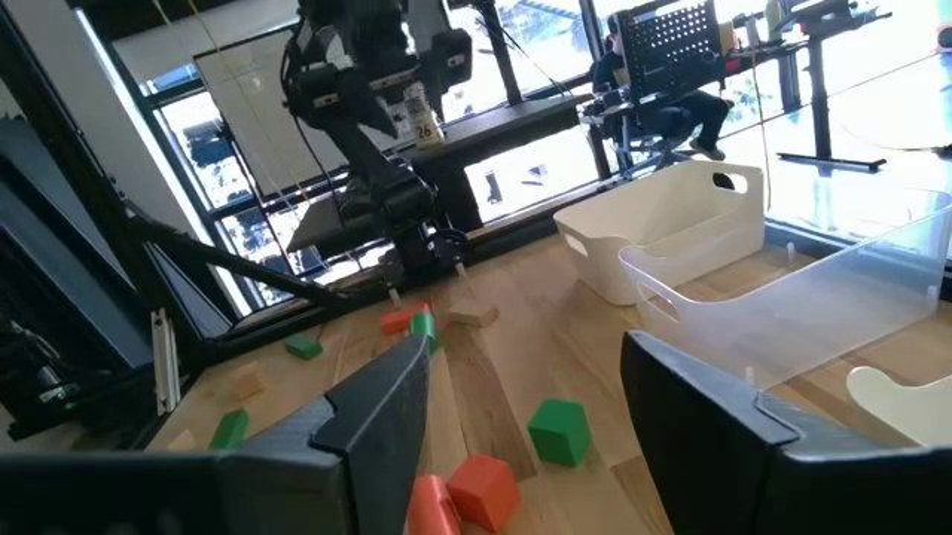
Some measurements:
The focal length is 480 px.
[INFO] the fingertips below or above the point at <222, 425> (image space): Above.
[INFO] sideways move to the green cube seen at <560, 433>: Right 39mm.
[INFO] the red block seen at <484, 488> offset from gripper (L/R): Left 11mm.
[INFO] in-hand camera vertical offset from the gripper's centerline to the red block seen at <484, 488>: Down 172mm.
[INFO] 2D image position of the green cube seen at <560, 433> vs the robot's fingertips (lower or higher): Lower.
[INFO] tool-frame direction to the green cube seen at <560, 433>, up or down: Down.
